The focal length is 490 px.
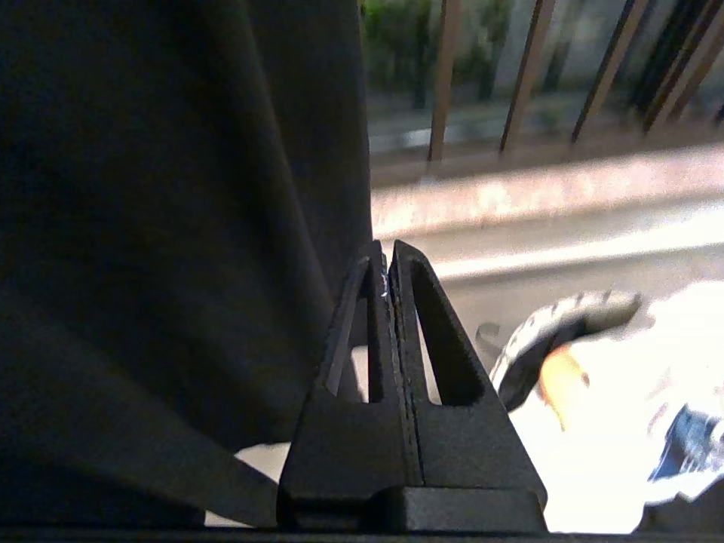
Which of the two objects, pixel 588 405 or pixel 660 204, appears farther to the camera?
pixel 660 204

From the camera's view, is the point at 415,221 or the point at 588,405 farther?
the point at 415,221

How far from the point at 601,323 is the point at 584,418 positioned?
0.506 ft

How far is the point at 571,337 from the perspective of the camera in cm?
74.2

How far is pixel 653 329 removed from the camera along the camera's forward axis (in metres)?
0.71

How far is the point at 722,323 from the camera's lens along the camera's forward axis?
68.1 cm

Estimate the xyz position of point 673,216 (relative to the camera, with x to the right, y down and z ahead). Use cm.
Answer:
(59.6, -10.6, 96.2)

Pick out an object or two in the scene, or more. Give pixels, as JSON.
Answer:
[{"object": "hanging black T-shirt", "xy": [86, 226]}]

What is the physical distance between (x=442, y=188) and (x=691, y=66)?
43.4cm

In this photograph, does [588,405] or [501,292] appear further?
[501,292]

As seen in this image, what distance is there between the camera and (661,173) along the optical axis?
0.95 meters

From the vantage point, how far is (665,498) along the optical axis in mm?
599

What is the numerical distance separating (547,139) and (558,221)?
0.15 metres

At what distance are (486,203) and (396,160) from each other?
18.8 centimetres

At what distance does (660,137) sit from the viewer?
0.94 meters

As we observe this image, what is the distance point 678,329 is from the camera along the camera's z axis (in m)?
0.70

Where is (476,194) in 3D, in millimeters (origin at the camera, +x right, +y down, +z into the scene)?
(214, -144, 939)

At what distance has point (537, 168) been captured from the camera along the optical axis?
3.085 feet
